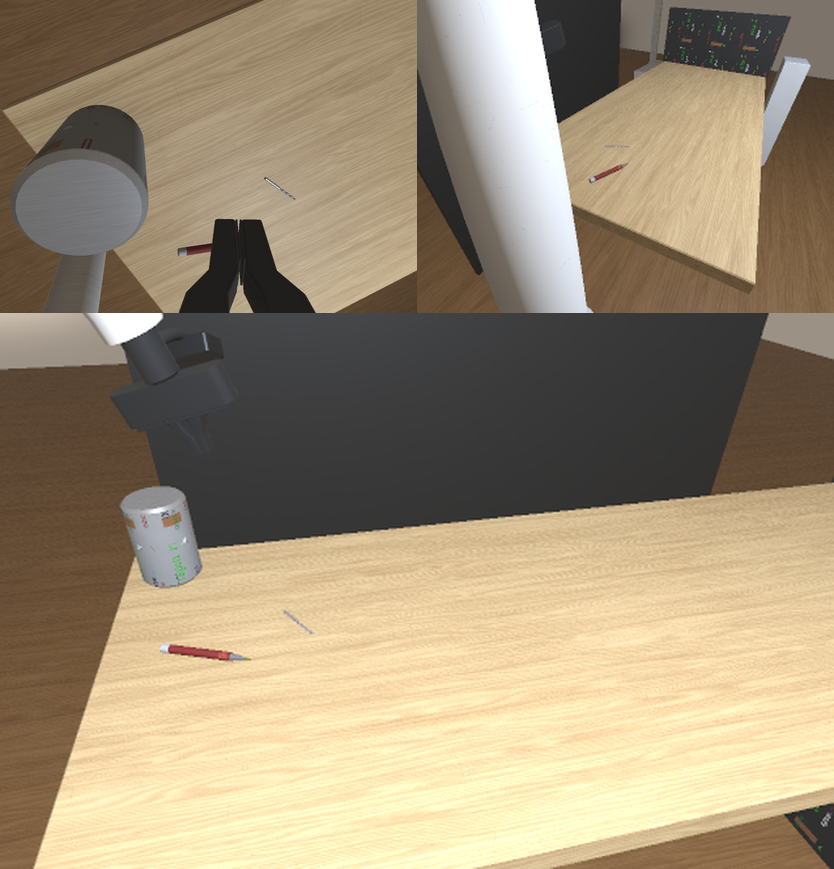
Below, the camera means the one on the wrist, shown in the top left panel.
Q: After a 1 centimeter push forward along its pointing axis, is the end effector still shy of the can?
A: yep
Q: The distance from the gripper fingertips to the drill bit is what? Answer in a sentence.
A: The drill bit is located 22.3 centimeters from the end effector's fingertips.
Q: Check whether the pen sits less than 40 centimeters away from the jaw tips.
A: yep
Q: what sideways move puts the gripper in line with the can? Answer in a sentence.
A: The side offset from the fingertips to the can works out to 8.1 centimeters to the left.
